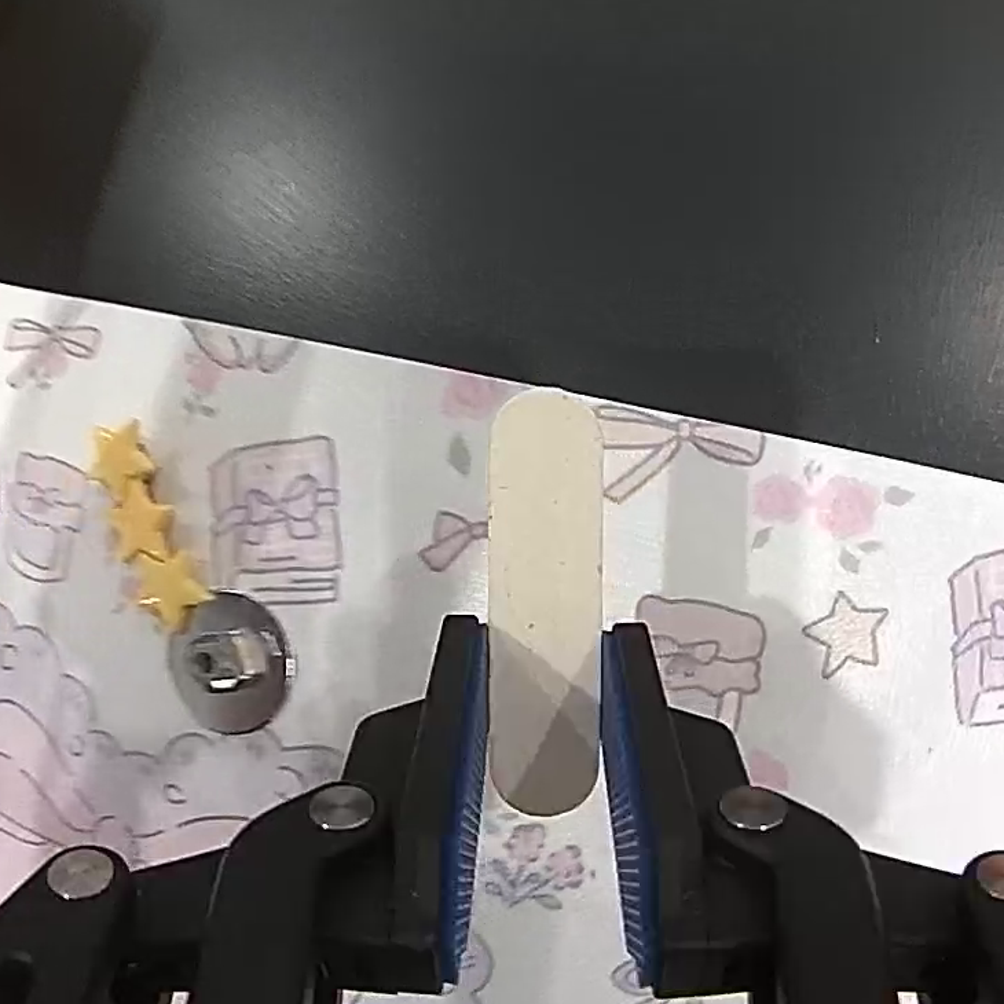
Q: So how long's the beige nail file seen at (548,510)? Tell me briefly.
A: The longest visible dimension of the beige nail file seen at (548,510) is 64 mm.
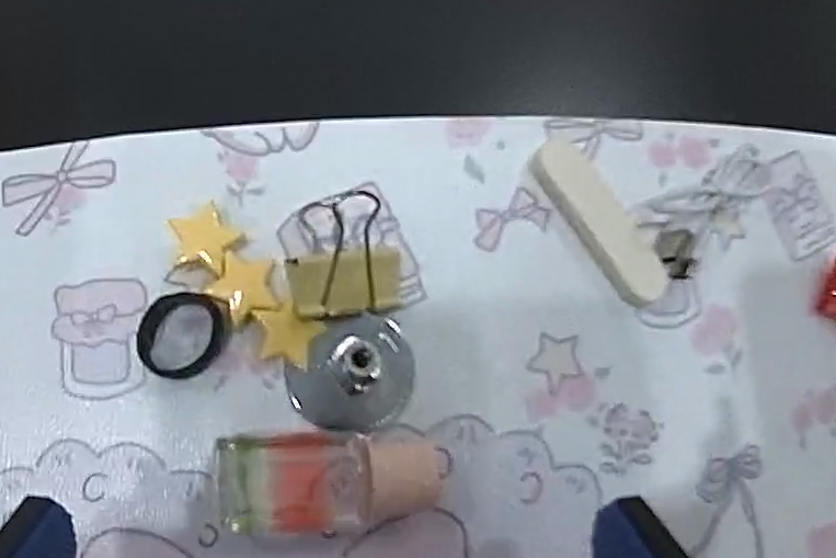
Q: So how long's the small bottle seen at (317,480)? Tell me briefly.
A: The longest visible dimension of the small bottle seen at (317,480) is 62 mm.
